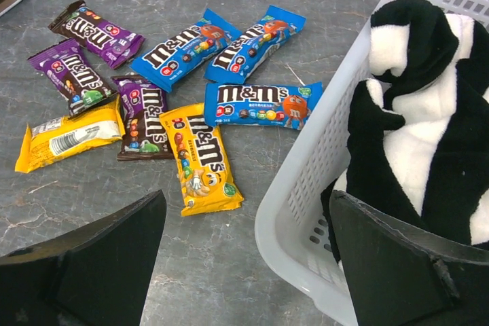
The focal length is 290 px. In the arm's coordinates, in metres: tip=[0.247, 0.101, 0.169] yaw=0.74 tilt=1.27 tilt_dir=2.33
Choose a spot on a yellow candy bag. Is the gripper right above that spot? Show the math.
Yellow candy bag: pixel (212, 195)
Where the gripper would land: (251, 218)
Gap right in the picture ~ -0.043 m
Gap up in the picture ~ 0.039 m
Picture right, in the arm's axes = (cos(yaw), sin(yaw)) = (cos(0.74), sin(0.74)) = (0.738, 0.674)
Picture up, in the arm's axes = (-sin(yaw), cos(yaw)) = (-0.674, 0.738)
Move = gap right * picture right + gap up * picture up = -0.043 * (0.738, 0.674) + 0.039 * (-0.674, 0.738) = (-0.058, 0.000) m
Target = tip + move = (0.247, 0.101) + (-0.058, 0.000) = (0.189, 0.101) m
Distance to move = sqrt((-0.058)**2 + 0.000**2) = 0.058 m
Lined up (within 0.02 m)? 0.058 >= 0.02, so no
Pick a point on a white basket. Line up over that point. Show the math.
White basket: pixel (304, 238)
Where the gripper would land: (251, 218)
Gap right in the picture ~ 0.048 m
Gap up in the picture ~ -0.001 m
Picture right, in the arm's axes = (cos(yaw), sin(yaw)) = (cos(0.74), sin(0.74)) = (0.738, 0.674)
Picture up, in the arm's axes = (-sin(yaw), cos(yaw)) = (-0.674, 0.738)
Move = gap right * picture right + gap up * picture up = 0.048 * (0.738, 0.674) + (-0.001) * (-0.674, 0.738) = (0.036, 0.032) m
Target = tip + move = (0.247, 0.101) + (0.036, 0.032) = (0.283, 0.133) m
Distance to move = sqrt(0.036**2 + 0.032**2) = 0.048 m
Lined up before moving (within 0.02 m)? 0.048 >= 0.02, so no
